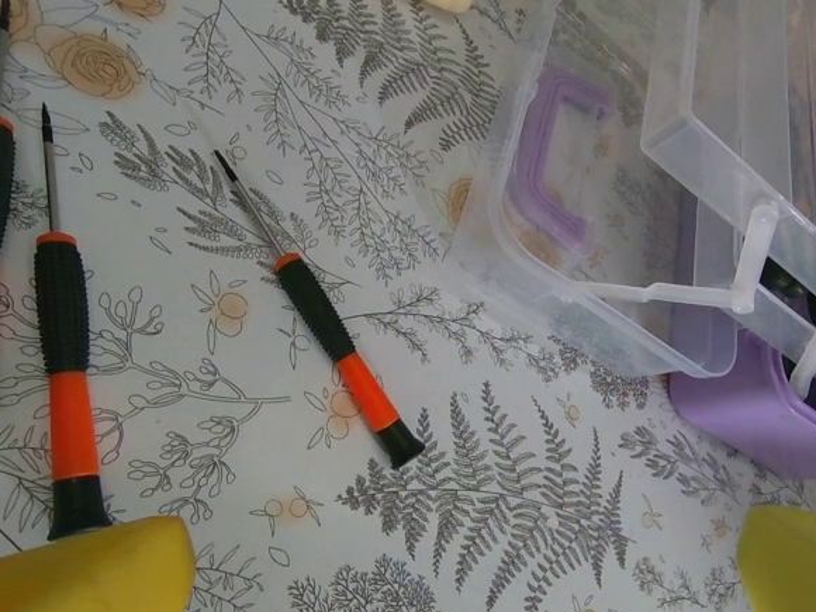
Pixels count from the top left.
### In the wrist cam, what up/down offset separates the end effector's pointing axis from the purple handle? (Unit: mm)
up: 64

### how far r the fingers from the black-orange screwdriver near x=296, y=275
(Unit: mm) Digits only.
149

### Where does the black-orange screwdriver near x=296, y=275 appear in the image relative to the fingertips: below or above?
above

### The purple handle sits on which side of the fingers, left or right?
right

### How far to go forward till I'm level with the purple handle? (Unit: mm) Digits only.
324

